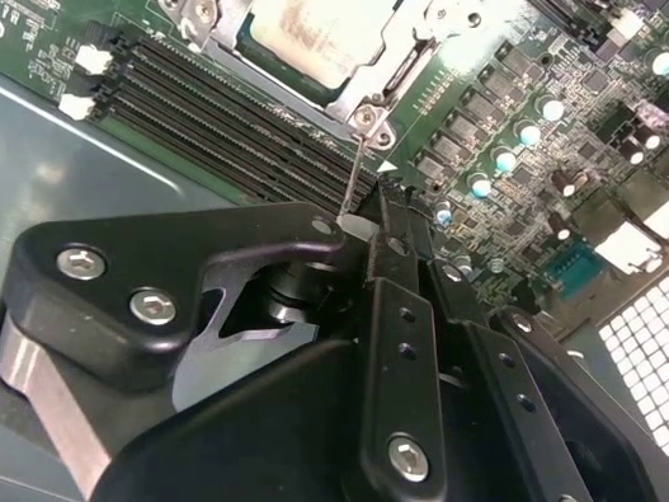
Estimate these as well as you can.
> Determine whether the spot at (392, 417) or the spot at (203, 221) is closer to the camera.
spot at (392, 417)
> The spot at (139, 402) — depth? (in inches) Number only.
2.8
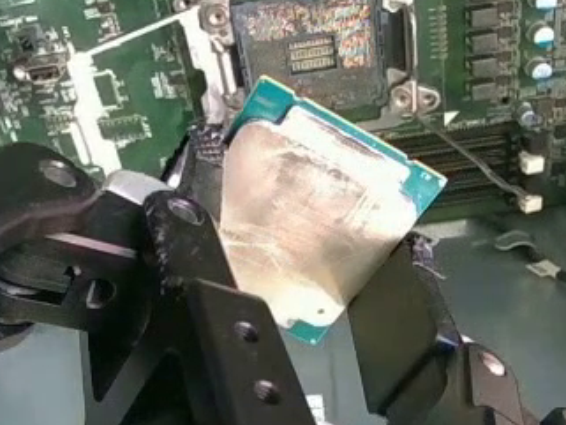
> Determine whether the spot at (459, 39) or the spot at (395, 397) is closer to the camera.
spot at (395, 397)
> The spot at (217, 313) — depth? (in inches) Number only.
3.4
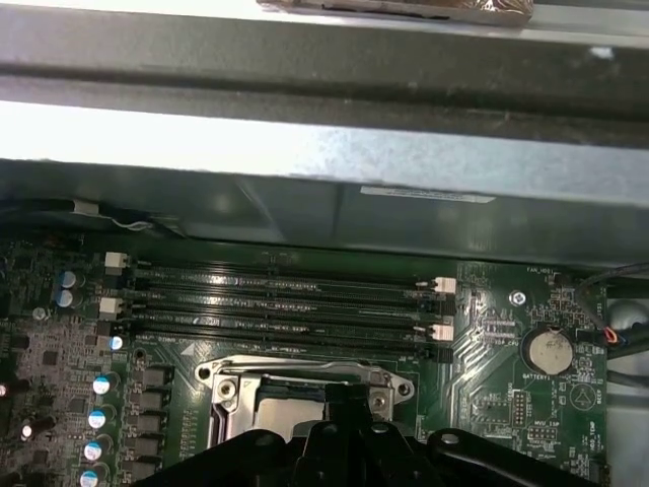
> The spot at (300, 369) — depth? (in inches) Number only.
7.4
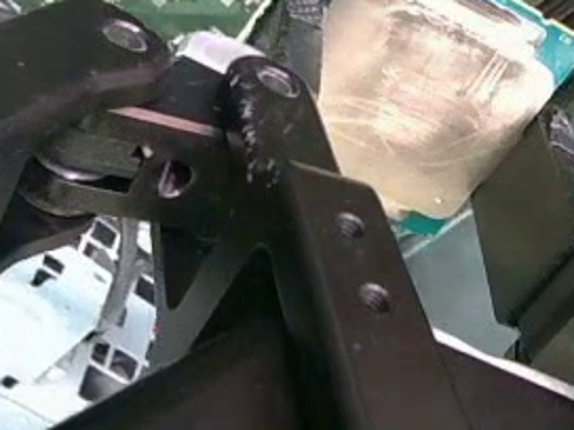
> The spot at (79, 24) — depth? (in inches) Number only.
4.0
